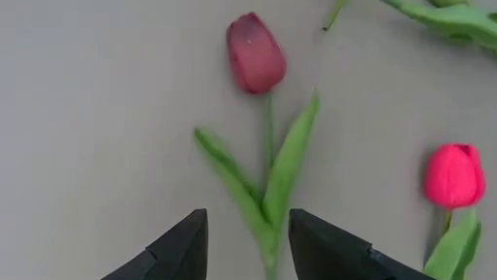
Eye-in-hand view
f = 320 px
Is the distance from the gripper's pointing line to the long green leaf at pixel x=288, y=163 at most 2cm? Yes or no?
No
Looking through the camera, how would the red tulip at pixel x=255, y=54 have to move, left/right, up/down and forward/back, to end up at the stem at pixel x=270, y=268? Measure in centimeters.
Right: 1.5cm; down: 13.6cm; forward: 3.6cm
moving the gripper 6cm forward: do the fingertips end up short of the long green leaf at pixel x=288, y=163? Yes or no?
Yes
